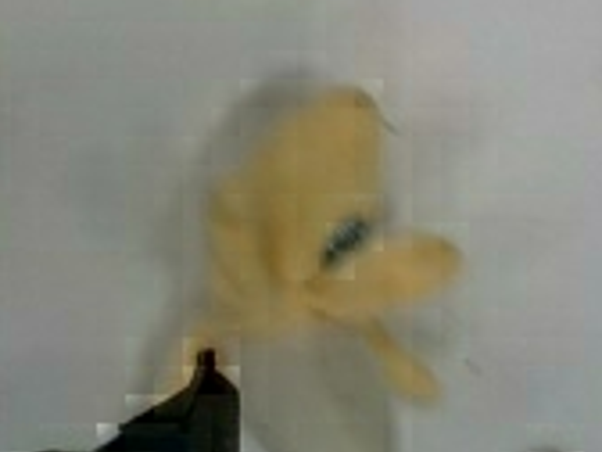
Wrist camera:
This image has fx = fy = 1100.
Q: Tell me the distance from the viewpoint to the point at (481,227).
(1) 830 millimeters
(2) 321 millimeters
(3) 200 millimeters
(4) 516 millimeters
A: (2) 321 millimeters
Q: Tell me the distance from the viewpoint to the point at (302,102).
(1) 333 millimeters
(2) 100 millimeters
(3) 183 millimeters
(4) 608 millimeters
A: (1) 333 millimeters
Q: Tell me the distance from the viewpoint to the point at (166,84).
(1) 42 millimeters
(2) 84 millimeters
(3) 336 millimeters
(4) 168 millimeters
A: (3) 336 millimeters
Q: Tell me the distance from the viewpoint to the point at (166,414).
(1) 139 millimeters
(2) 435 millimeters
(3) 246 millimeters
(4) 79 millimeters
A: (1) 139 millimeters
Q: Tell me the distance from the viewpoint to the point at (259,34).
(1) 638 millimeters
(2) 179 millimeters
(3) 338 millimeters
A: (3) 338 millimeters
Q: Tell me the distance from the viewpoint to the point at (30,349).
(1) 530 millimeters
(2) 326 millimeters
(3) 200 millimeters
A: (2) 326 millimeters
